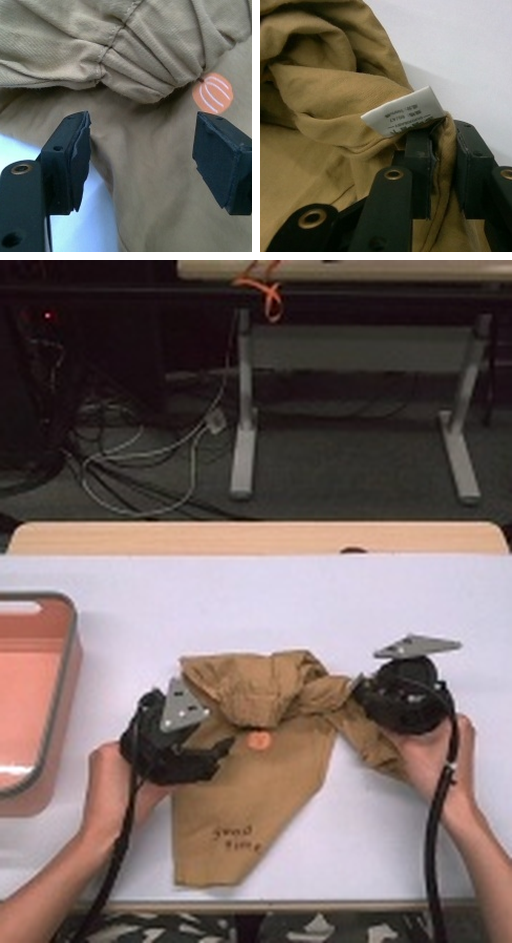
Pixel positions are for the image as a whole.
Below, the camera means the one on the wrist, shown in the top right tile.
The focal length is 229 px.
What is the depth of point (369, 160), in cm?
10.5
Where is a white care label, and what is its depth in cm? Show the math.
Position in the image: (404, 117)
Edge pixels: (371, 127), (437, 100)
Size in pixels = √((437 − 371)² + (127 − 100)²) = 71 px
Actual size ≈ 2.8 cm
Distance = focal length × actual size / size in pixels = 229 × 2.8 / 71 = 9.0 cm
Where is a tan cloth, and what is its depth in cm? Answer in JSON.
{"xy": [303, 173], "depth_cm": 11.8}
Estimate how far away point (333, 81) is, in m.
0.098
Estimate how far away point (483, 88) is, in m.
0.171
